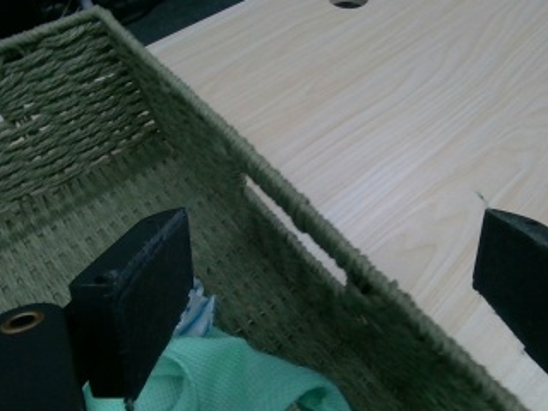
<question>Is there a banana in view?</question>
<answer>No, there is no banana in view.</answer>
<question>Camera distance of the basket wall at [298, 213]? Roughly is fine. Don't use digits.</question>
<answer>six inches</answer>
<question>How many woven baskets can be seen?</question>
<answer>There is one woven basket.</answer>
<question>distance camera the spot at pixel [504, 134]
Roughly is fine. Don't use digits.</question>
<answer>twelve inches</answer>
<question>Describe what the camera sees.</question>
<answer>The camera looks down at a green woven basket with a slot-shaped handle opening in its side, next to a pale wood-grain surface. Mint-green fabric lies in the basket, with a bit of light blue material beside it. The dark gripper fingers show at the left and right of the view.</answer>
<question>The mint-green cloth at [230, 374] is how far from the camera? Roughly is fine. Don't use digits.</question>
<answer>eight inches</answer>
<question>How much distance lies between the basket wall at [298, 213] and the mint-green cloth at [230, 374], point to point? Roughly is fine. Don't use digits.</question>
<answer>four inches</answer>
